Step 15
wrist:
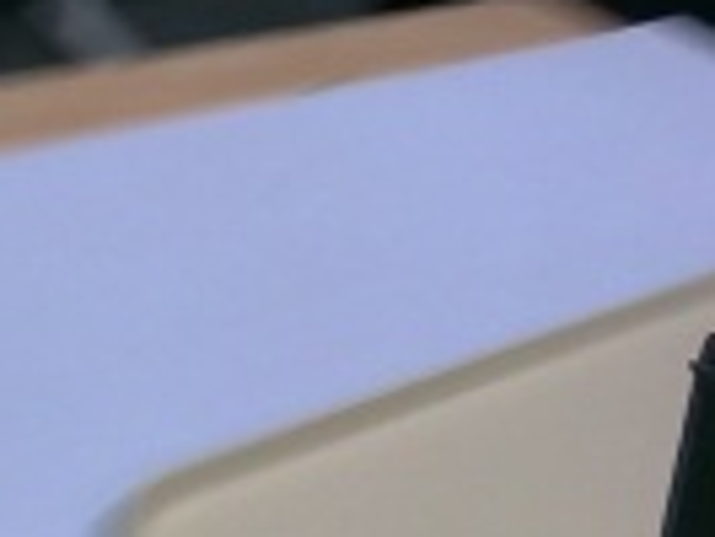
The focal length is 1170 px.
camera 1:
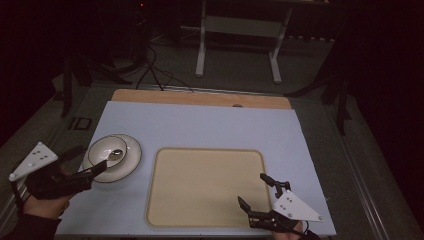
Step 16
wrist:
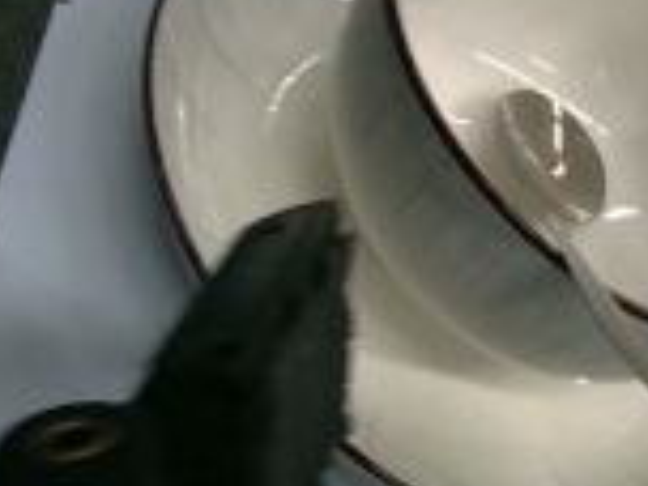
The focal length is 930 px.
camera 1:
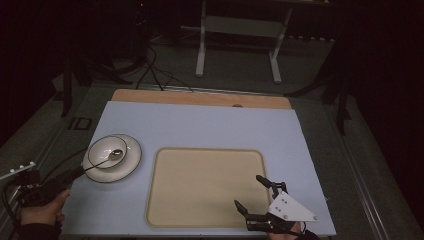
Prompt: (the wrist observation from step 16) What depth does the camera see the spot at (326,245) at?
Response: The spot at (326,245) sits about 3.9 inches away.

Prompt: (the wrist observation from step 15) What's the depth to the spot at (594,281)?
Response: Depth: 21.7 inches.

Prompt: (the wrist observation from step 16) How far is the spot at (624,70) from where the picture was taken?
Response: The camera is 9.0 inches from the spot at (624,70).

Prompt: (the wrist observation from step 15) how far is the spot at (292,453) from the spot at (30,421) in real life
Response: Around 3.6 inches, point to point.

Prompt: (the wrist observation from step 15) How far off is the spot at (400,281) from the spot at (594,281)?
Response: 3.6 inches or so.

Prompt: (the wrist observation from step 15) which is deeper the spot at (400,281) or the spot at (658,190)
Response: Farther: the spot at (658,190)

